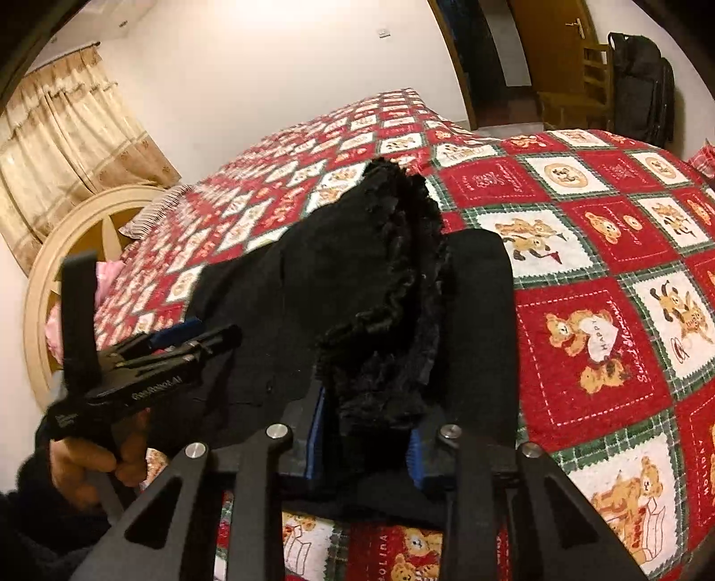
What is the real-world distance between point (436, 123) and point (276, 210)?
376 millimetres

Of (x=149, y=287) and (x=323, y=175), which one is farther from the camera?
(x=149, y=287)

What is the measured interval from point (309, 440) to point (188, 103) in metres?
2.81

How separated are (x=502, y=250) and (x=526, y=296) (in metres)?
0.03

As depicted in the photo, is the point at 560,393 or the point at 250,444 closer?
the point at 250,444

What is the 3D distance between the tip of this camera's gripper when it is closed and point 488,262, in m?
0.10

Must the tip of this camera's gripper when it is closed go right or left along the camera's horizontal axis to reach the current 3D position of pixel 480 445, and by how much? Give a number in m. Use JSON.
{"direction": "right", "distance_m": 0.033}

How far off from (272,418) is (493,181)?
27.9 centimetres

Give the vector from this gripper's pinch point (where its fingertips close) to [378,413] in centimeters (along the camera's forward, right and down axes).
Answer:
(-3.7, 0.5, 0.1)

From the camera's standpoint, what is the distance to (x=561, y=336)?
0.12 metres

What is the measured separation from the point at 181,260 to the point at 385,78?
210.5 centimetres

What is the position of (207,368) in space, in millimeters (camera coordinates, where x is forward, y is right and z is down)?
(209, -133, 53)

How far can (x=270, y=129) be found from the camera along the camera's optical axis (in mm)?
1897

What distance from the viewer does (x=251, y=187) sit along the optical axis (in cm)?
61.6

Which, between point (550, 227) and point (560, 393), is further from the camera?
point (550, 227)

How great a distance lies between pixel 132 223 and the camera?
1.32 metres

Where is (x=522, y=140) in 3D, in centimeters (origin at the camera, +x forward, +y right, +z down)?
(27.0, 21.7, -22.4)

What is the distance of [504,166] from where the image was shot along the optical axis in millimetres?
241

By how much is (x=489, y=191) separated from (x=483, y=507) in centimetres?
25.2

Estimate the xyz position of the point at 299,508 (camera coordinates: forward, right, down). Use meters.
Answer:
(0.122, -0.035, 0.113)

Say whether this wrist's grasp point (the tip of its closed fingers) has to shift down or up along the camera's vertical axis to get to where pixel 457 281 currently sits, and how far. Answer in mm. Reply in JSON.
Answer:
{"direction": "up", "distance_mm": 51}

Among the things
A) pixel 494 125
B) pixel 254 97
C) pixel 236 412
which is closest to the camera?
pixel 236 412

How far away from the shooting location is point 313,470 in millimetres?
65

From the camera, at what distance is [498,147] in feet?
0.89

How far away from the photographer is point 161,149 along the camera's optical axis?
160.5cm

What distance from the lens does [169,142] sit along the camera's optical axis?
66.14 inches

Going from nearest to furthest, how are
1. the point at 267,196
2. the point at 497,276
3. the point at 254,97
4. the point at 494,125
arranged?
1. the point at 497,276
2. the point at 267,196
3. the point at 254,97
4. the point at 494,125
